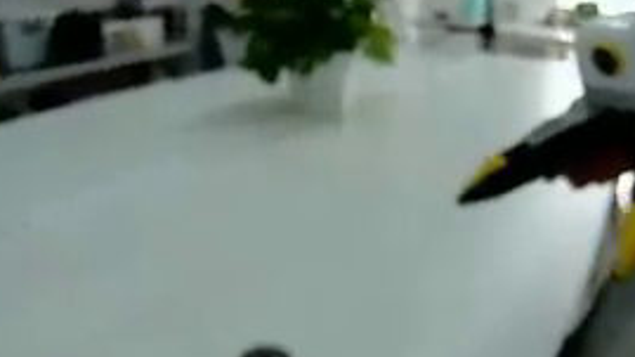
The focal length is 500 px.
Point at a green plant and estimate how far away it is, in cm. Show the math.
Location: (298, 20)
Endpoints: (237, 31), (375, 8)
Apparent size = √((375 − 237)² + (31 − 8)²) = 140 px
Physical size ≈ 27.7 cm
Depth = focal length × physical size ÷ apparent size = 500 × 27.7 ÷ 140 = 98.9 cm
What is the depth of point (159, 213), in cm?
60.3
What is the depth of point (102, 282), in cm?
45.7
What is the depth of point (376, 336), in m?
0.385
